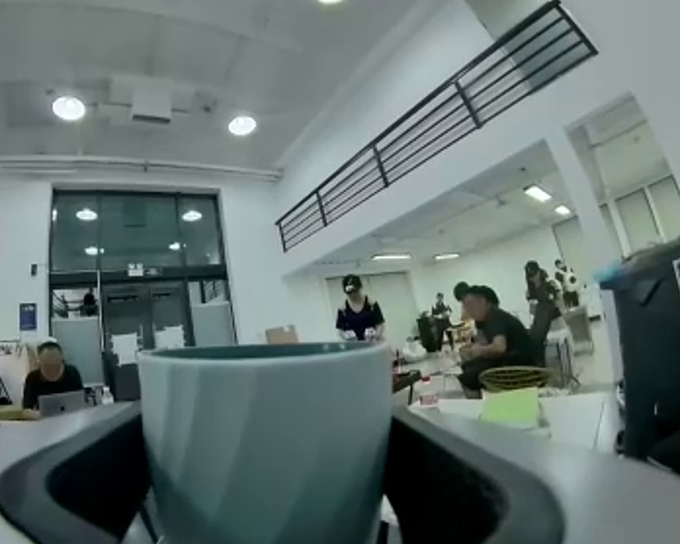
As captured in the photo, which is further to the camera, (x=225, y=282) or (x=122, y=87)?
(x=225, y=282)

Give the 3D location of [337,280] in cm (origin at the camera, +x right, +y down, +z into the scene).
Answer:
(-6.5, 22.6, 767.6)

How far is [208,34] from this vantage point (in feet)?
11.156

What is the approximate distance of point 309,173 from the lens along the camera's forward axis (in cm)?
595.7

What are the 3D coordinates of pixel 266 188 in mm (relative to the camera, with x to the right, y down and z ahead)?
(-1739, -2056, 6925)

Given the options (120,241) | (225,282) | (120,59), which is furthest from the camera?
(225,282)

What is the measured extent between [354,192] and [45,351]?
15.416 ft

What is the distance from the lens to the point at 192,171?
18.788 feet

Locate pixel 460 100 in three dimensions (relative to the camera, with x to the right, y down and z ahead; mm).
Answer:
(1586, -2091, 3438)

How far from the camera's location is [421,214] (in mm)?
4402

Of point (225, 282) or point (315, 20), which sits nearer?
point (315, 20)

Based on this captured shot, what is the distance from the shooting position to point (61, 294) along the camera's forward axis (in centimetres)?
381.9

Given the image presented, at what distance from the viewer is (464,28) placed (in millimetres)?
3262

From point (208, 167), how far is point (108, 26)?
11.012ft

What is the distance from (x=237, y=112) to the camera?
514.1 cm

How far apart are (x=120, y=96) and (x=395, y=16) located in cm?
465.8

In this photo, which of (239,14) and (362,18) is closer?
(239,14)

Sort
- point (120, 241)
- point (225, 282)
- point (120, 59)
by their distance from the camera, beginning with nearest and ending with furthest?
point (120, 59) → point (120, 241) → point (225, 282)

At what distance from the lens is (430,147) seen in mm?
3864

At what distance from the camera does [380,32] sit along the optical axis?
13.055 feet

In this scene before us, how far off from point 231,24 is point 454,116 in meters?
3.357

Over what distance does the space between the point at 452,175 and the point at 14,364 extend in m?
6.827

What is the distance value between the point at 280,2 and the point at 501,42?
9.629 ft
